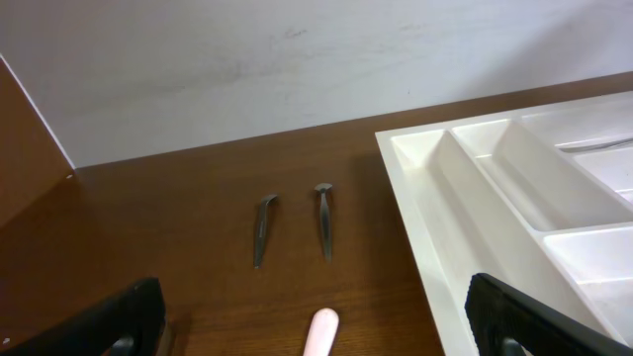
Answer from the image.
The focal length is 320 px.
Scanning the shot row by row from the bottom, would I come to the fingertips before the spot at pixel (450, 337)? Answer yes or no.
No
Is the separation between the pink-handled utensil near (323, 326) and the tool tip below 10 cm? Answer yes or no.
No
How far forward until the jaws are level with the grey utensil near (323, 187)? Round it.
31 cm
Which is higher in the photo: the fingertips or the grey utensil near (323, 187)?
The grey utensil near (323, 187)
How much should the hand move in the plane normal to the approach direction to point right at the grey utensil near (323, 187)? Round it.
Right 1 cm, down 13 cm
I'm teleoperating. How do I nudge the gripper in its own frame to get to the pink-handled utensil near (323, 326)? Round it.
Right 1 cm, down 15 cm, forward 11 cm
